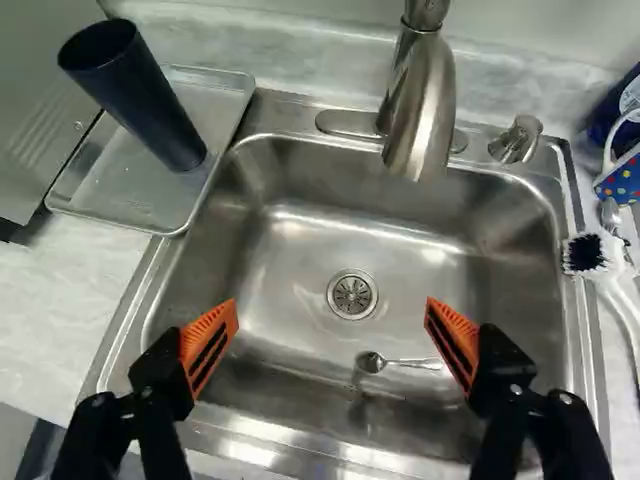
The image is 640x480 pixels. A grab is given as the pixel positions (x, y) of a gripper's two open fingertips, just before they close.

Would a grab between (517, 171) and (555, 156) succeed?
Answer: No

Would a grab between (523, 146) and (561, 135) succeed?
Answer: No

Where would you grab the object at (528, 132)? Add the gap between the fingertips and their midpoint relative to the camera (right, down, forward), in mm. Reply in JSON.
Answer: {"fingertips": [[495, 127], [535, 166]], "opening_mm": 87, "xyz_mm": [292, -163, 370]}

